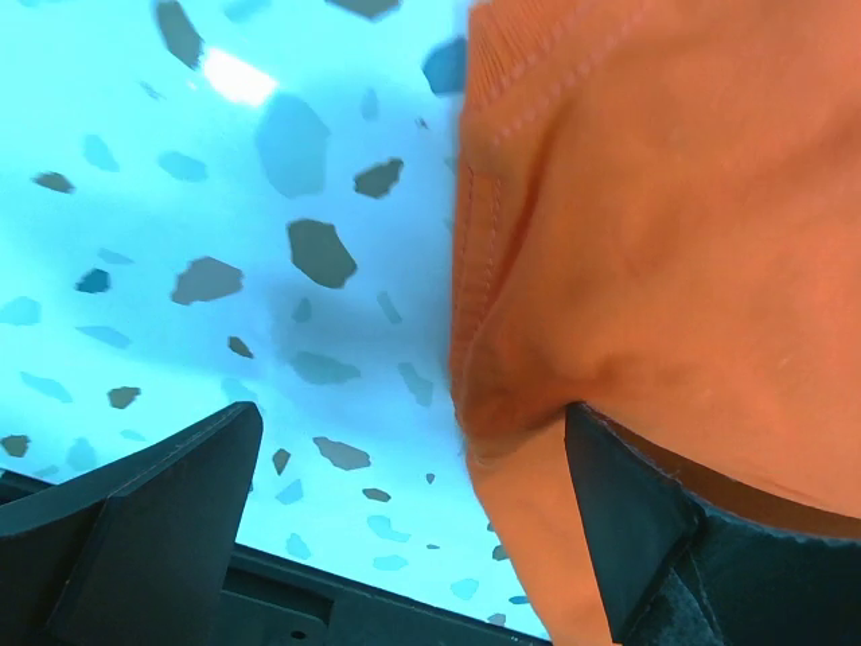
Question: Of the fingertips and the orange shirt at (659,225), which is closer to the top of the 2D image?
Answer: The orange shirt at (659,225)

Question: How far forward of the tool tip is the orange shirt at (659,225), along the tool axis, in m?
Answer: 0.028 m

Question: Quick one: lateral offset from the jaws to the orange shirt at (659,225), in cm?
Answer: Right by 6.5 cm

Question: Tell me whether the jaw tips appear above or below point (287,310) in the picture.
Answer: Below

